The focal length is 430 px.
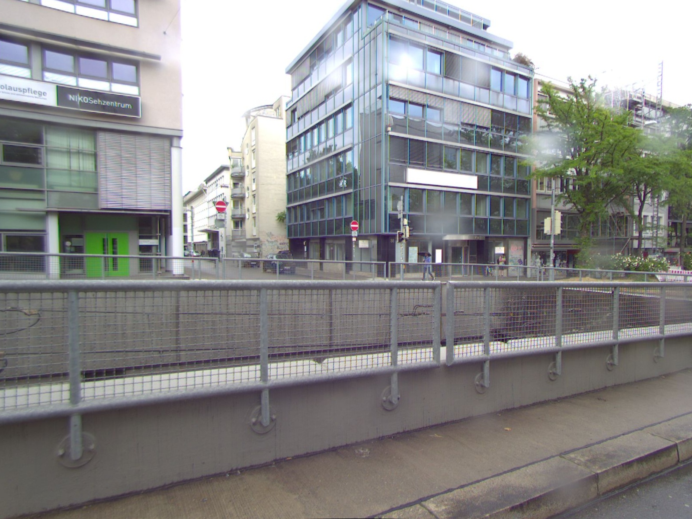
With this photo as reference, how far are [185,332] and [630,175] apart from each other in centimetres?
3025

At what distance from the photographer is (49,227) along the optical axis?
19031mm

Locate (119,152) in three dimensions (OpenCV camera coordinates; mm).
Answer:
(-10470, -4788, 20151)

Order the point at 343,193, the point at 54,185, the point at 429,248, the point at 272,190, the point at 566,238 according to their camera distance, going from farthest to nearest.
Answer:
1. the point at 272,190
2. the point at 566,238
3. the point at 343,193
4. the point at 429,248
5. the point at 54,185

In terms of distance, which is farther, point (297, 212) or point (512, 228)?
point (297, 212)

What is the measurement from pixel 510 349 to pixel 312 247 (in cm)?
2523

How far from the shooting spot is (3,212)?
1830 centimetres

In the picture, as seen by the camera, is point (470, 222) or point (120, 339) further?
point (470, 222)

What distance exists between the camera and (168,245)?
976 inches

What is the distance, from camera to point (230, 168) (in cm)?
5934

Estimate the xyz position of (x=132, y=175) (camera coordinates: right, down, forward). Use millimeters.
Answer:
(-10021, -3802, 20410)

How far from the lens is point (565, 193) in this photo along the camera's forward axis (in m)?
30.5

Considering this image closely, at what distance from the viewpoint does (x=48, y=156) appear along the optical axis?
19.1 metres

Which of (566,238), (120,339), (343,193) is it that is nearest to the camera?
(120,339)

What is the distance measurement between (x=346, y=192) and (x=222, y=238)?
46090 mm

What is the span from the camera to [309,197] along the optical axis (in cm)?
3726

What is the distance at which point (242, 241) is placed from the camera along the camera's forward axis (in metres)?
62.9

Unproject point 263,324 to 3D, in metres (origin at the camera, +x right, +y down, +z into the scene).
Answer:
(-2.10, 1.60, 10.97)

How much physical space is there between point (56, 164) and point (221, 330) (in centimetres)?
1414

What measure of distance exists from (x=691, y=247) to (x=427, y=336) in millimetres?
49638

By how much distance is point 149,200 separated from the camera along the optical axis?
20.7 m

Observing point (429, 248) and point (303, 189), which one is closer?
point (429, 248)

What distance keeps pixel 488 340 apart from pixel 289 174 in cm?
3057
